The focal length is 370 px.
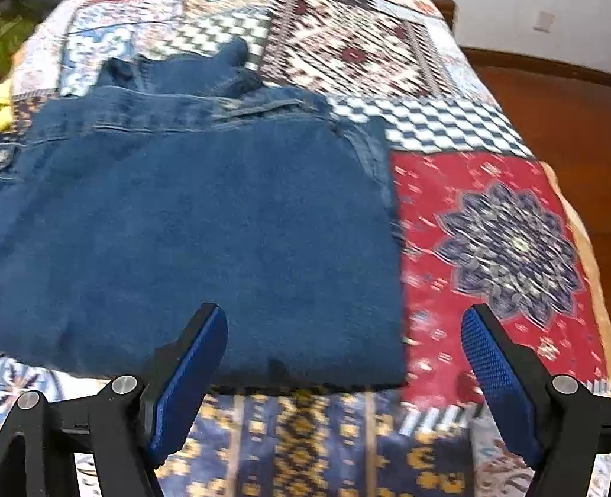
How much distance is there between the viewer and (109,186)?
0.23 m

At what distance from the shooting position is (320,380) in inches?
6.72

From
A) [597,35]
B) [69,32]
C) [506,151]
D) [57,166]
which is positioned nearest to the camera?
[57,166]

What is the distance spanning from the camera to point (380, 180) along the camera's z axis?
0.22m

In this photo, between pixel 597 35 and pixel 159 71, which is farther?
pixel 597 35

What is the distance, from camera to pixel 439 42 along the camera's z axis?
44.4 cm

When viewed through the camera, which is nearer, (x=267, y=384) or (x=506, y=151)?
(x=267, y=384)

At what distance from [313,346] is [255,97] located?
0.20m

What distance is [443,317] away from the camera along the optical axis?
19.6 centimetres

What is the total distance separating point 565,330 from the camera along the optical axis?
182 mm

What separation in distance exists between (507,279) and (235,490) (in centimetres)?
20.0

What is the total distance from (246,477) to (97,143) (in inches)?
9.82

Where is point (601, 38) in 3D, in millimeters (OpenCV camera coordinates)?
(1291, -906, 1001)

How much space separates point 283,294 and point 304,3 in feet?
1.43

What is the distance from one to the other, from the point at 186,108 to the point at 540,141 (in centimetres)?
117.1

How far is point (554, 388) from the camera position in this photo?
6.5 cm

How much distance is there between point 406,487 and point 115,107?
32.6cm

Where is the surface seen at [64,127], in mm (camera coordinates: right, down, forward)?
(-203, -94, 242)

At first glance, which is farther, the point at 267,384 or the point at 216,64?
the point at 216,64

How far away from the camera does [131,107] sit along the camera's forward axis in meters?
0.26

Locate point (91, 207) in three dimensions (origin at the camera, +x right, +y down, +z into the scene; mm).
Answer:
(-148, -25, 220)

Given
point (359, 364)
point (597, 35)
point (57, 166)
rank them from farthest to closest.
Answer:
point (597, 35), point (57, 166), point (359, 364)

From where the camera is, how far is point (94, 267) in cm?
19.7
